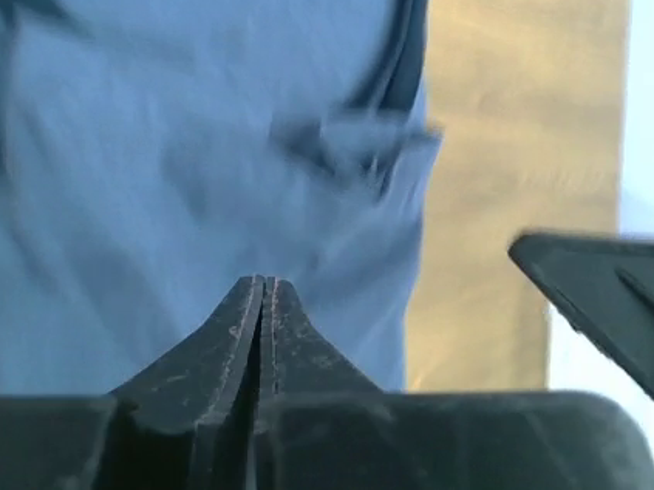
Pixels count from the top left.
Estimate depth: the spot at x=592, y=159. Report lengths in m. 0.617 meters
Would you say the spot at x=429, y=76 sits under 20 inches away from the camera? yes
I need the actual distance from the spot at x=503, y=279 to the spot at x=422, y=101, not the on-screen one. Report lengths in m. 0.190 meters
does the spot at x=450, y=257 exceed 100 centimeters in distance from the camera no
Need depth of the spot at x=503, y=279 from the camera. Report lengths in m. 0.498 meters
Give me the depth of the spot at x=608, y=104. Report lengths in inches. 25.0 inches
